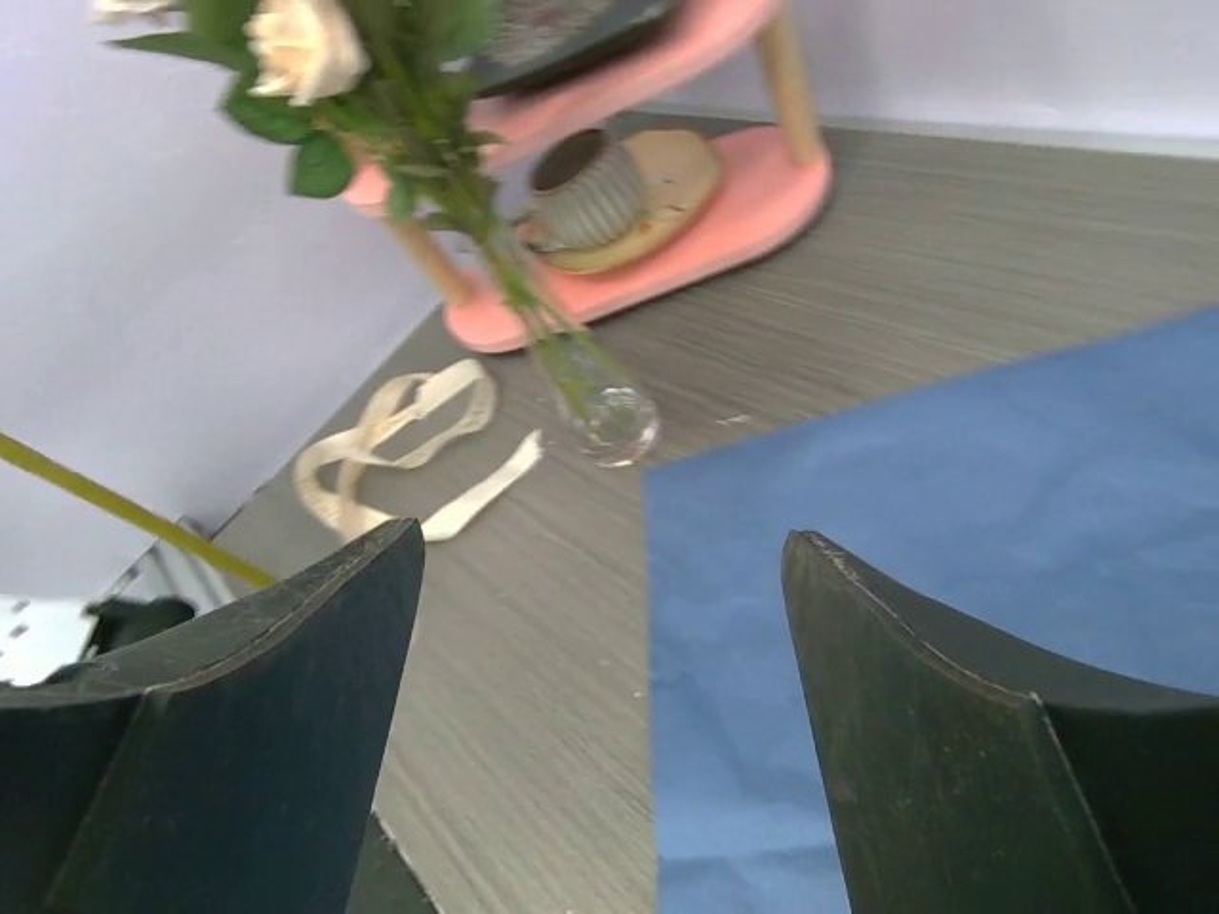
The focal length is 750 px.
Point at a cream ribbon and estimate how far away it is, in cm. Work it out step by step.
Position in the image: (349, 448)
Edge pixels: (314, 512), (485, 372)
Apparent size = sqrt((485 - 314)^2 + (512 - 372)^2) = 221 px
Physical size: about 20.6 cm
Depth = focal length * physical size / apparent size = 750 * 20.6 / 221 = 69.9 cm
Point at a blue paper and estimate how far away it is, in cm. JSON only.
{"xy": [1039, 494], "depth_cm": 42.9}
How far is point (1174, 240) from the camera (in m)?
0.48
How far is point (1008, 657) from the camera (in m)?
0.08
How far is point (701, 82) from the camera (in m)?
0.82
